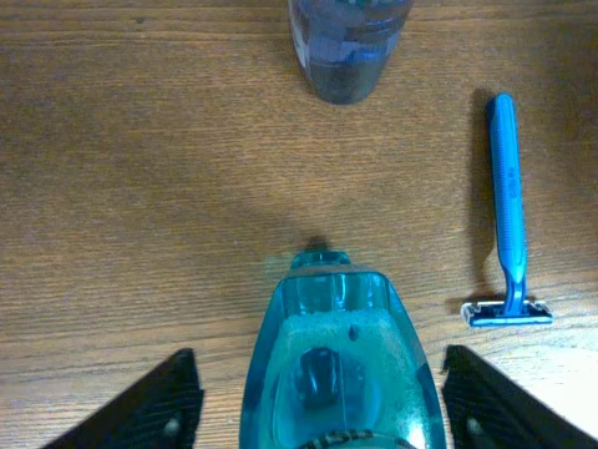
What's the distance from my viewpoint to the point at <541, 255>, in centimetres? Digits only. 19.8
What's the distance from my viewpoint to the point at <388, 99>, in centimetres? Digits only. 20.4
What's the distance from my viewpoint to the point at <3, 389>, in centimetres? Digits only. 20.5
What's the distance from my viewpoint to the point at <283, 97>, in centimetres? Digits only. 20.5
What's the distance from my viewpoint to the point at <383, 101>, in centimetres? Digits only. 20.4
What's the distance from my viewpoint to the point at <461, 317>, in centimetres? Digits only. 19.9
